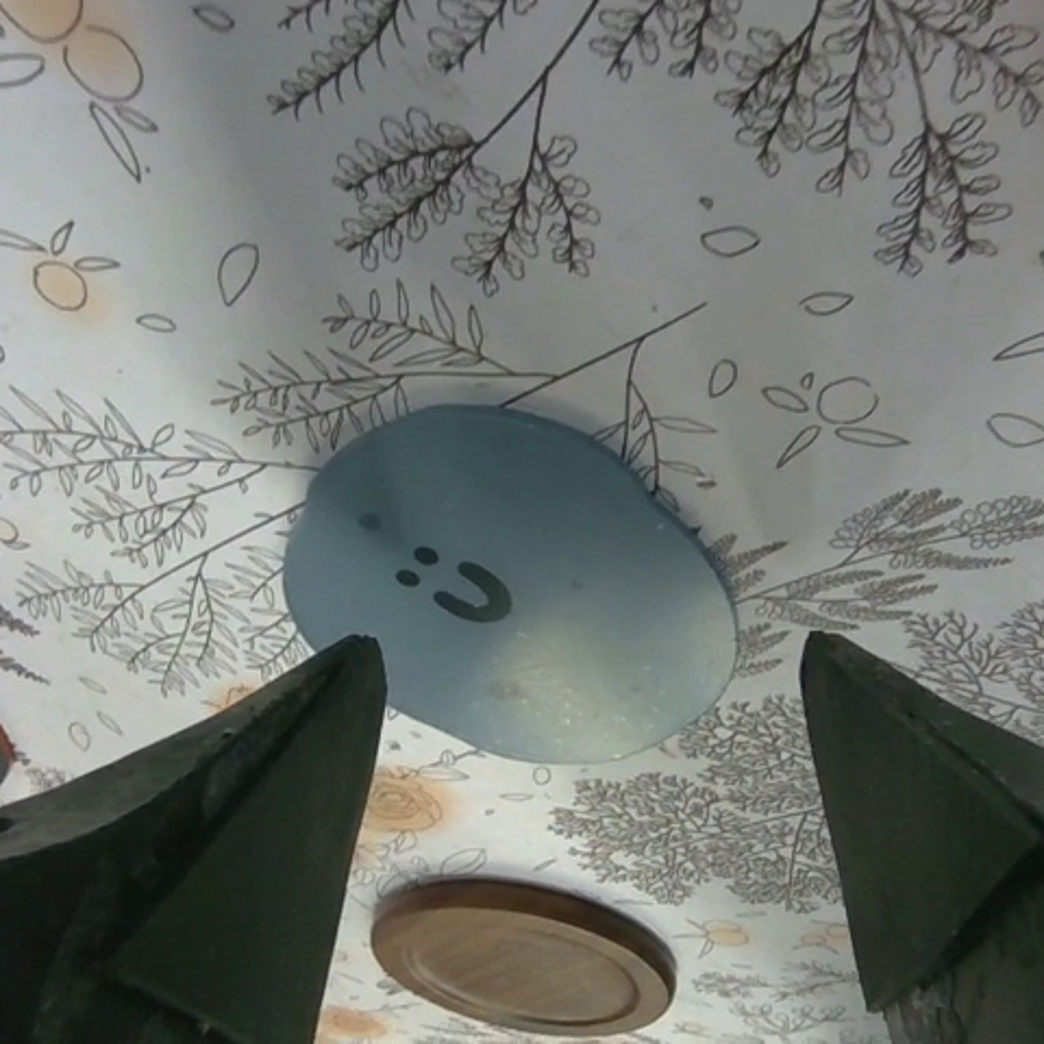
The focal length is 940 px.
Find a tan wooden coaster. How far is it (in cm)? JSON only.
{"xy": [520, 955], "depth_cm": 26.7}
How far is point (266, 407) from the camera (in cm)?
14.9
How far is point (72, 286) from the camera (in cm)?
13.8
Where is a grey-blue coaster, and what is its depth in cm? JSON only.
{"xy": [488, 549], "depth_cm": 16.2}
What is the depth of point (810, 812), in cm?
20.5
